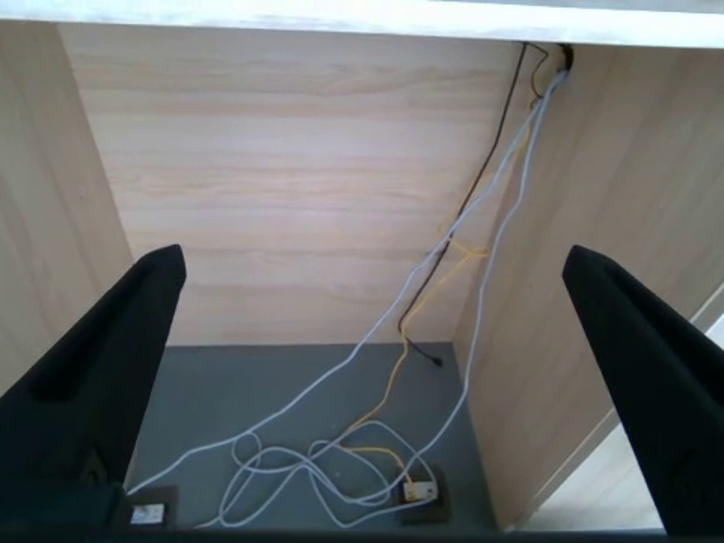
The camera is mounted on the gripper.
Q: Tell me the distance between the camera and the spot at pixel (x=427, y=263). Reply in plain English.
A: I'd say 44.5 inches.
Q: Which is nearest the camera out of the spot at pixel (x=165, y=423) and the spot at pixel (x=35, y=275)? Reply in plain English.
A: The spot at pixel (x=35, y=275).
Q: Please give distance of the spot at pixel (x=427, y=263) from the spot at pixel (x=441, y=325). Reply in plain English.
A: Straight line: 9.2 inches.
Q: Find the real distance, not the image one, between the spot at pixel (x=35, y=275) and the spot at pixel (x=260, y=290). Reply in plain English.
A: Around 20.3 inches.
